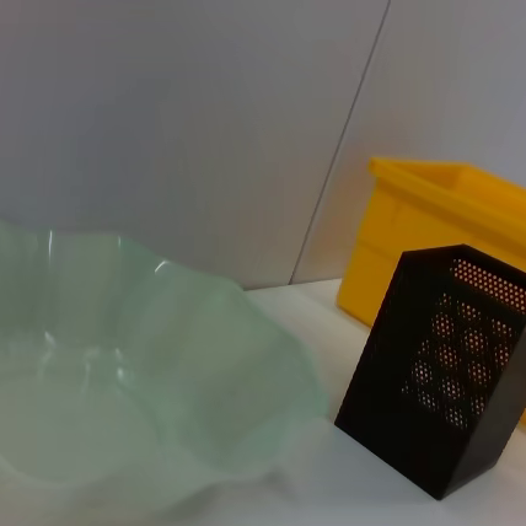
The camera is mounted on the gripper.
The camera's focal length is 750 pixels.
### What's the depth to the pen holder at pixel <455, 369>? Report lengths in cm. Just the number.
36.7

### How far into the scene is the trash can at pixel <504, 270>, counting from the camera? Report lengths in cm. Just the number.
41.5

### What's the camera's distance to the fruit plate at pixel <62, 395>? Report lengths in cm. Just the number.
37.0

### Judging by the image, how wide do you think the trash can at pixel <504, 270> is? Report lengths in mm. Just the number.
94

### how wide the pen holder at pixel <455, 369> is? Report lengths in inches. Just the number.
3.7

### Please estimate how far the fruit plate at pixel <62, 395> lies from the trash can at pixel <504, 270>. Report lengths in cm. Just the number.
24.7

